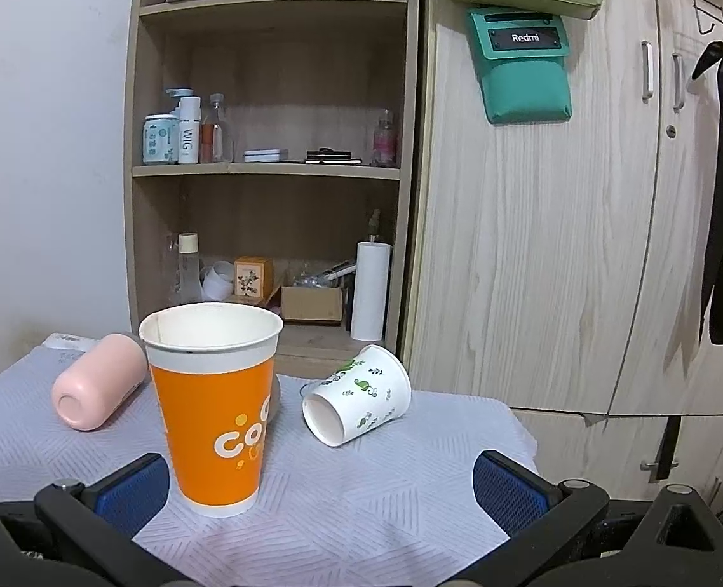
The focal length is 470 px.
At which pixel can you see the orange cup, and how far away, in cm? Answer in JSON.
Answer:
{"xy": [216, 411], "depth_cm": 26.5}

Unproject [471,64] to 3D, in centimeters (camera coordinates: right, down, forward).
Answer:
(16.5, -33.8, 62.8)

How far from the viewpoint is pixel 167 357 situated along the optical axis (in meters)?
0.251

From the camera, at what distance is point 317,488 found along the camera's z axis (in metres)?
0.338

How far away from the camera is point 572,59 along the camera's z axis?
614 millimetres

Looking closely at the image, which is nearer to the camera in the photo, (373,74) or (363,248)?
(363,248)

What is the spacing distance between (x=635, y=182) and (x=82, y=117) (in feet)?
4.139

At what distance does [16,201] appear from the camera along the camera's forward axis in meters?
1.100

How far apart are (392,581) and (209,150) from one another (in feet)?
2.560

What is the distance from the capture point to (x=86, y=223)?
1122 mm

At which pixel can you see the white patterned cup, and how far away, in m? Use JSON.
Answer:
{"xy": [358, 396], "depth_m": 0.389}

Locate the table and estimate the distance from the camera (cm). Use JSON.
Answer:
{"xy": [377, 513], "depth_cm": 31.7}

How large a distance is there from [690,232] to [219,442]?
795 millimetres

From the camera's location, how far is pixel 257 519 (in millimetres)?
296

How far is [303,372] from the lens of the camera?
0.801 meters

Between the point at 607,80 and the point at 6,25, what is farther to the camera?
the point at 6,25

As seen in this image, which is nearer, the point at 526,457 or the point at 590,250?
the point at 526,457

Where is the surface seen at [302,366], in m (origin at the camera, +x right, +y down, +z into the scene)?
(-0.100, 0.125, 0.799)

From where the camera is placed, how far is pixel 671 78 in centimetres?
60.5

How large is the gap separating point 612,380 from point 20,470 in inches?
33.54
